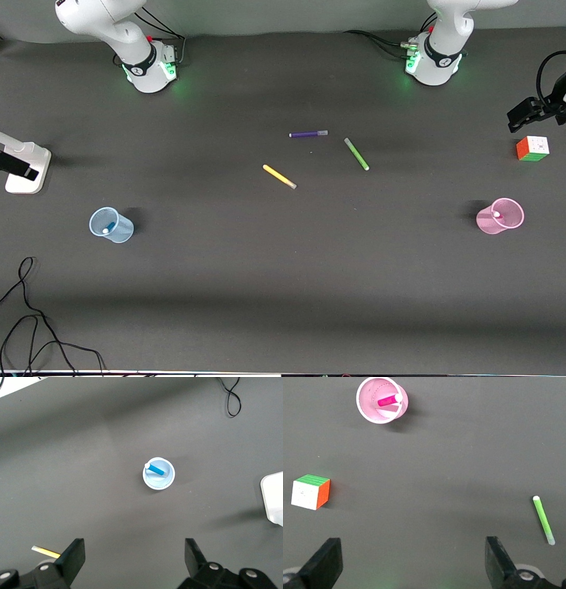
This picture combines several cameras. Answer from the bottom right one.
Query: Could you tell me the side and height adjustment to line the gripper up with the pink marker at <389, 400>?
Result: left by 7.0 cm and up by 15.1 cm
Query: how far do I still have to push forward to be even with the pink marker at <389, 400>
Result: 33.0 cm
